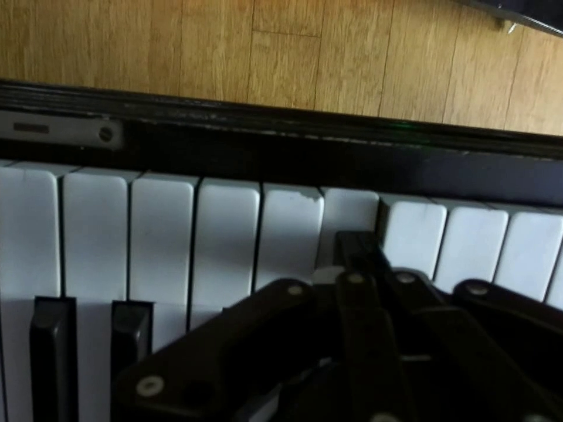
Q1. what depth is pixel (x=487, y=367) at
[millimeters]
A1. 83 millimeters

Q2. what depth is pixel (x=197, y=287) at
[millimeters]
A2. 160 millimeters

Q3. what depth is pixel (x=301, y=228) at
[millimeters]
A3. 157 millimeters

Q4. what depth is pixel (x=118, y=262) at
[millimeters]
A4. 156 millimeters

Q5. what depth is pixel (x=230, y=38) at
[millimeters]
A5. 827 millimeters

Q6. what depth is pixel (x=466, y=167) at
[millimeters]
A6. 174 millimeters

